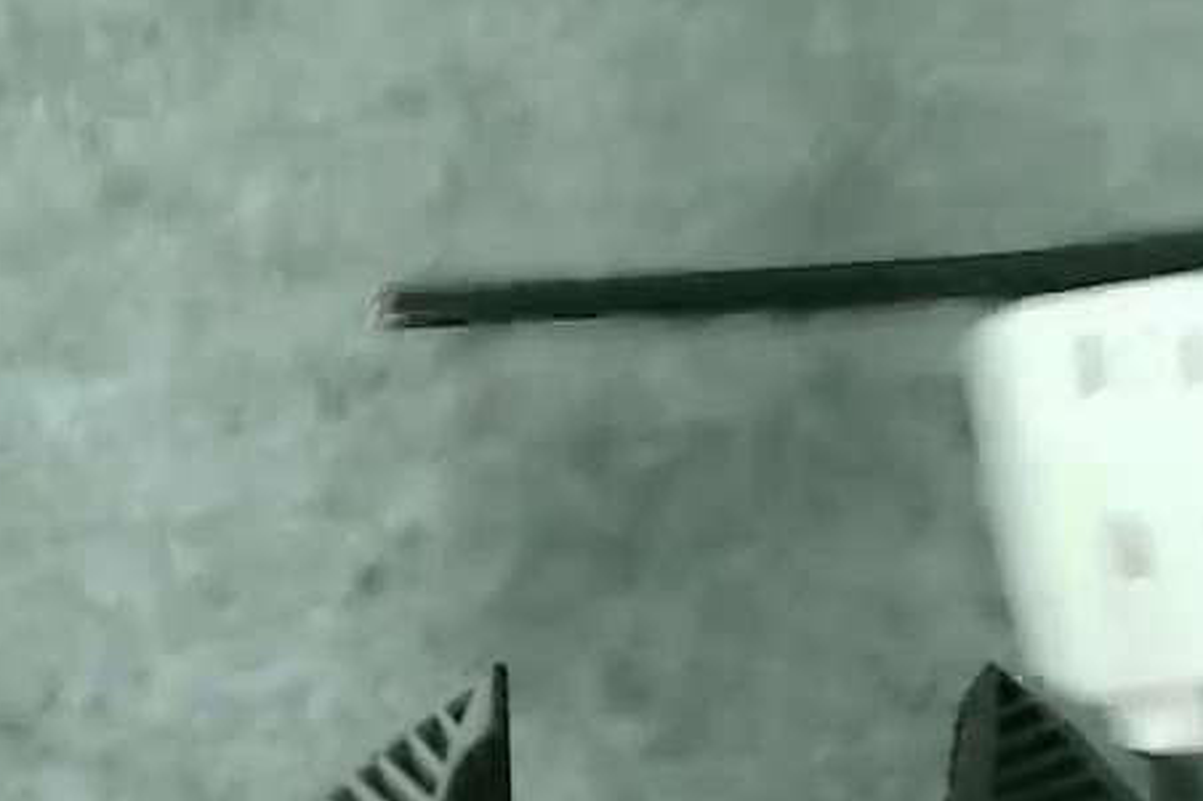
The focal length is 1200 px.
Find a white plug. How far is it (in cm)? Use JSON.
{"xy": [1127, 400], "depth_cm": 14.0}
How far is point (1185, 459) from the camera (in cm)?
13.9
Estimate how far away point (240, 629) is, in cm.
16.1
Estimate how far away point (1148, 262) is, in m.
0.159
